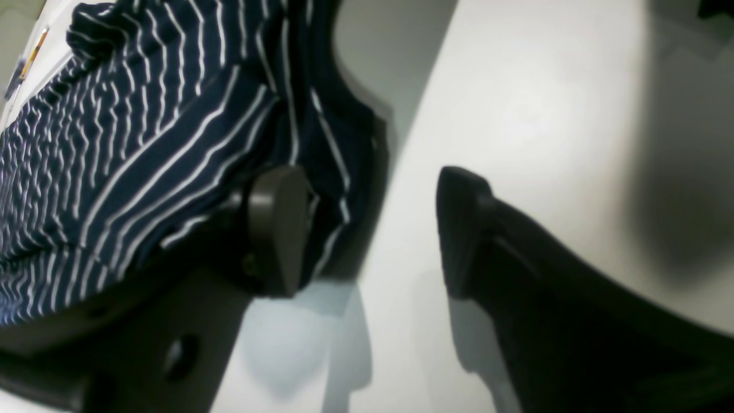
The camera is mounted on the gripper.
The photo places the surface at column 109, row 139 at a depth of 32.0 centimetres.
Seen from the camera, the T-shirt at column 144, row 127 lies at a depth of 30.2 centimetres.
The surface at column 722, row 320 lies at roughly 10.6 centimetres from the camera.
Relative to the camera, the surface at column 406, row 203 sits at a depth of 16.8 centimetres.
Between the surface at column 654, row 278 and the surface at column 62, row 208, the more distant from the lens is the surface at column 62, row 208.
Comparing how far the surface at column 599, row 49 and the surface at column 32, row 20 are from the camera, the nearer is the surface at column 599, row 49.
